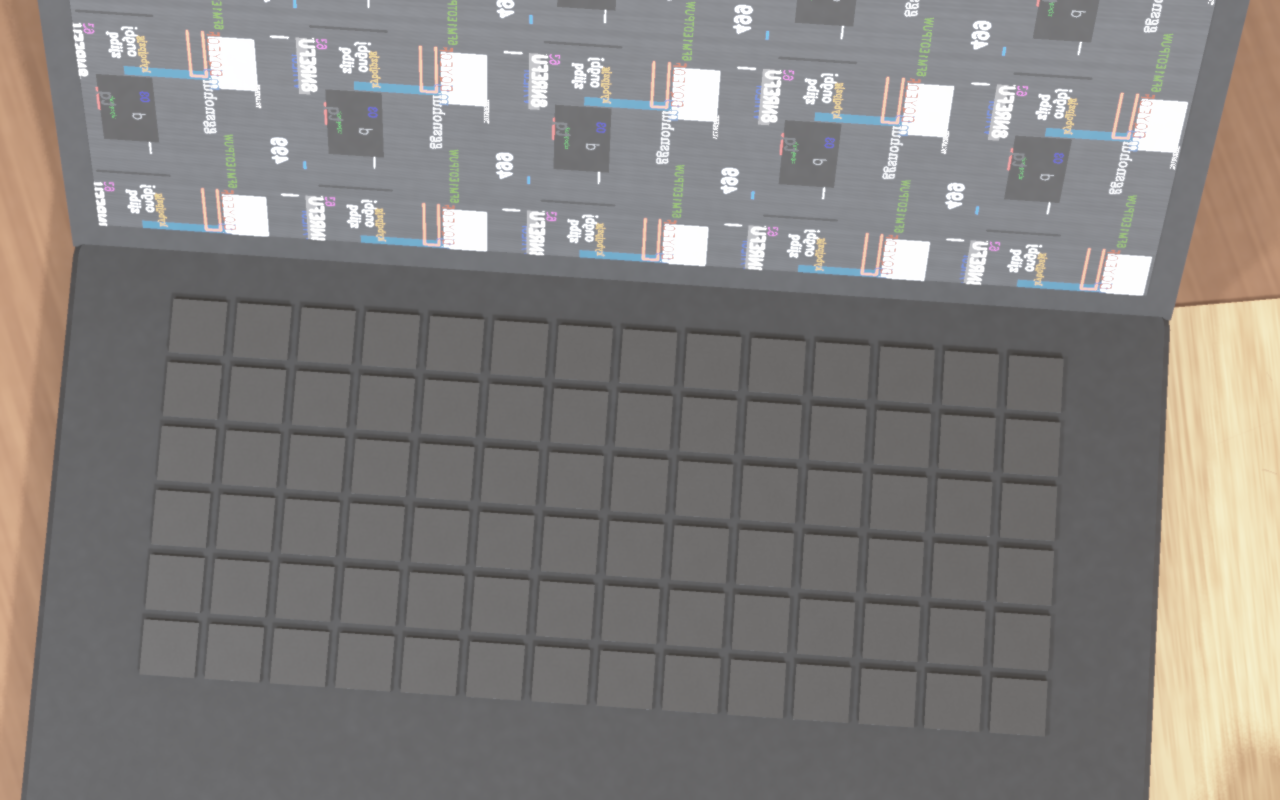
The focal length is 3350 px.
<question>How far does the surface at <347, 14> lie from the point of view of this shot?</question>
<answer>35.8 inches.</answer>
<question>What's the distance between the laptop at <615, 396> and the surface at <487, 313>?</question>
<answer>1.8 inches.</answer>
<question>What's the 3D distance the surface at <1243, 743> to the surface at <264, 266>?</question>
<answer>12.6 inches.</answer>
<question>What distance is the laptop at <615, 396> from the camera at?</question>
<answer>38.8 inches.</answer>
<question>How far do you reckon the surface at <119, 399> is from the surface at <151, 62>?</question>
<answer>4.3 inches.</answer>
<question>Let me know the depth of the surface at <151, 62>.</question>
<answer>36.6 inches.</answer>
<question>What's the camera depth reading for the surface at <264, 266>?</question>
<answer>39.0 inches.</answer>
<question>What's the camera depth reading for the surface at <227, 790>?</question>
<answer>38.1 inches.</answer>
